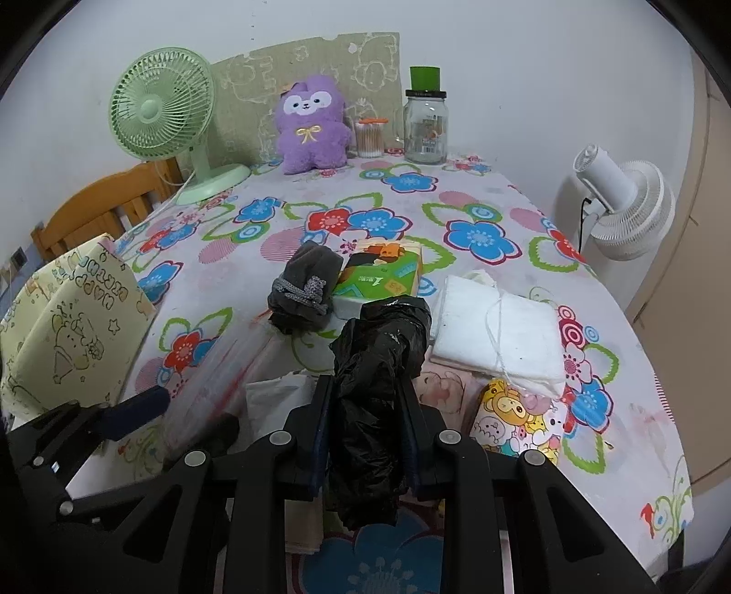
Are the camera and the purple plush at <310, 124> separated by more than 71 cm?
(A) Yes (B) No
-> (B) No
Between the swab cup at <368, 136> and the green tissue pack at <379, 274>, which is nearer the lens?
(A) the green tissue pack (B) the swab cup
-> (A) the green tissue pack
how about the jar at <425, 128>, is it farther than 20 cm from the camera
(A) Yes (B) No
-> (A) Yes
